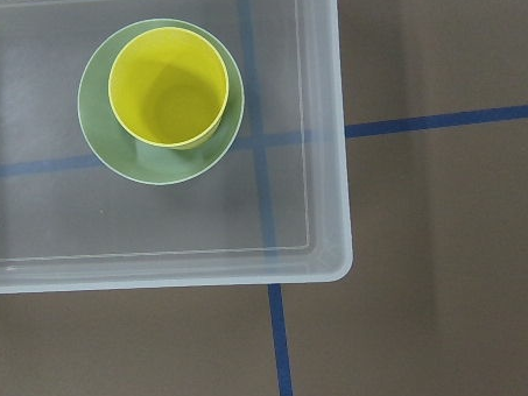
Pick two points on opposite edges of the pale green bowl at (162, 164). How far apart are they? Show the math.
True span ≈ 11.8 cm
Opposite edges: (78, 101), (244, 101)
Span in the image = 244 − 78 = 166 px
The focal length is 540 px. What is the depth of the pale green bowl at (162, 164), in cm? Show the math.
Depth = focal length × true span / span in the image = 540 × 11.8 / 166 = 38.4 cm
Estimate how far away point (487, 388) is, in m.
0.406
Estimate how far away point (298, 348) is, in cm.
41.4
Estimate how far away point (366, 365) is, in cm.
41.1
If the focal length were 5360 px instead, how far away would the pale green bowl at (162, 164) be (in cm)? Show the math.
Depth = focal length × true span / span in the image = 5360 × 11.8 / 166 = 381.0 cm
